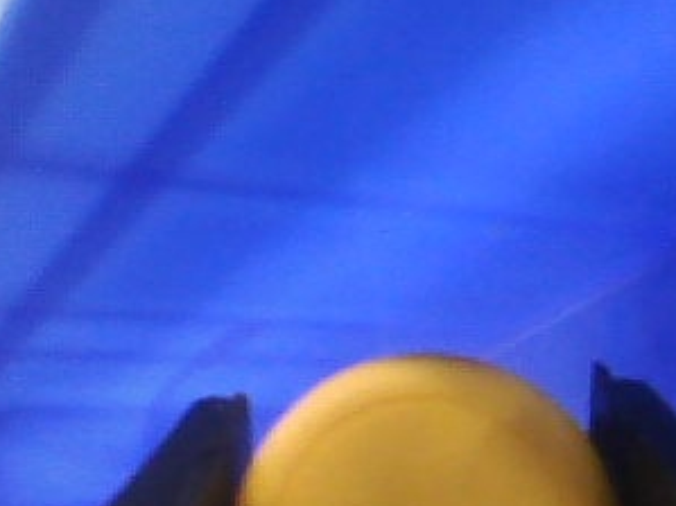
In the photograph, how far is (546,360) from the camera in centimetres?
28.9

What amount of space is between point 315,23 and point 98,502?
0.180 meters

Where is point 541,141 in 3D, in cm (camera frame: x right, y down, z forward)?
(3.6, -2.0, 19.4)

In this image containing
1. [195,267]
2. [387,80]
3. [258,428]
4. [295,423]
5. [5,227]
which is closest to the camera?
[295,423]

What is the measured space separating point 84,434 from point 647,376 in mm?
144

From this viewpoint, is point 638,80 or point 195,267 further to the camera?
point 195,267

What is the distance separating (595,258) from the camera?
0.251 metres

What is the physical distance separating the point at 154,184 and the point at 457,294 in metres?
0.094

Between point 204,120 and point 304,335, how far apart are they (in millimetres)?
110

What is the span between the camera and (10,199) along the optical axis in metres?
0.193

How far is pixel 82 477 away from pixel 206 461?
0.207 meters

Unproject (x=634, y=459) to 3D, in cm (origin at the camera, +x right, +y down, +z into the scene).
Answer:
(2.6, 1.8, 9.7)

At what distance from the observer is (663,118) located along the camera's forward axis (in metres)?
0.191

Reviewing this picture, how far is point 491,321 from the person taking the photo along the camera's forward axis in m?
0.284

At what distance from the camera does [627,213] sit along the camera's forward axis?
22.9 cm

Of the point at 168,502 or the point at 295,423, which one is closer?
the point at 168,502

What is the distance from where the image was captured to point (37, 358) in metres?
0.269

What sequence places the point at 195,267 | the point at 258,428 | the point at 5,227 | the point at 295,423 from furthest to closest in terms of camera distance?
the point at 258,428, the point at 195,267, the point at 5,227, the point at 295,423

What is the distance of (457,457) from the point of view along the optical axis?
10.9 centimetres

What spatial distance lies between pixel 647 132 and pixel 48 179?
104mm

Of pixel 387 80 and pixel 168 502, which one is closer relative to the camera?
pixel 168 502

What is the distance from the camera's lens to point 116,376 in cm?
28.9

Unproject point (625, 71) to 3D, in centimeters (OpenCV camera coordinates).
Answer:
(4.6, -2.9, 17.5)
